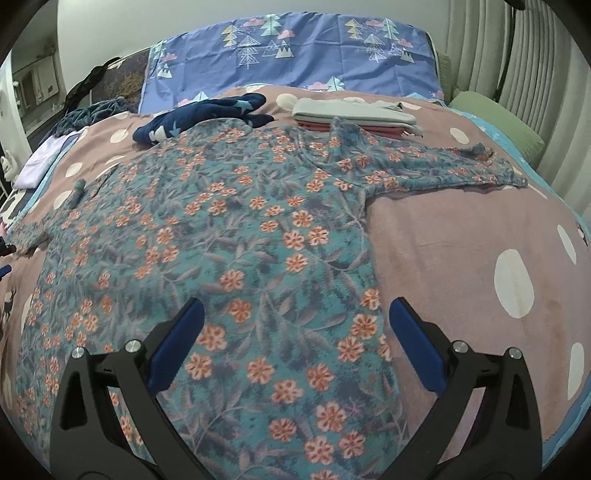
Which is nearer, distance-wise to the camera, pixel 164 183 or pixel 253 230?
pixel 253 230

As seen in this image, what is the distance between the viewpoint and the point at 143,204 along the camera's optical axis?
23.7 cm

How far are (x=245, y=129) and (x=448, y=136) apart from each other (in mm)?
552

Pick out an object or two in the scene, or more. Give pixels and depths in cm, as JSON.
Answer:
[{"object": "bed", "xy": [461, 251], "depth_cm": 17.6}]

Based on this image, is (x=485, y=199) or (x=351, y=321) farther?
(x=485, y=199)

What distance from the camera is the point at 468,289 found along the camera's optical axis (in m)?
0.152

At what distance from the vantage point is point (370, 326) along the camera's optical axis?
0.464 ft

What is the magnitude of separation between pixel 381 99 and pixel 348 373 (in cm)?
75.7

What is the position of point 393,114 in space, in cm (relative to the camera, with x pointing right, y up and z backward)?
(17.4, 21.3, -33.5)

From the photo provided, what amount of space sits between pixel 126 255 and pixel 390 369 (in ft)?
0.822

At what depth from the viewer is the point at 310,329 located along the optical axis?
0.473 feet

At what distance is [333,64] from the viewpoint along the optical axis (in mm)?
802

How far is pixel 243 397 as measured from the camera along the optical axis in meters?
0.113

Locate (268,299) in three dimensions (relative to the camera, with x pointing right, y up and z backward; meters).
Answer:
(-0.020, -0.047, -0.159)

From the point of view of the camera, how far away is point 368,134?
29.9cm

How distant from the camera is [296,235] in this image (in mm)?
194

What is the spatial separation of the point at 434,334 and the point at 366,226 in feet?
0.426
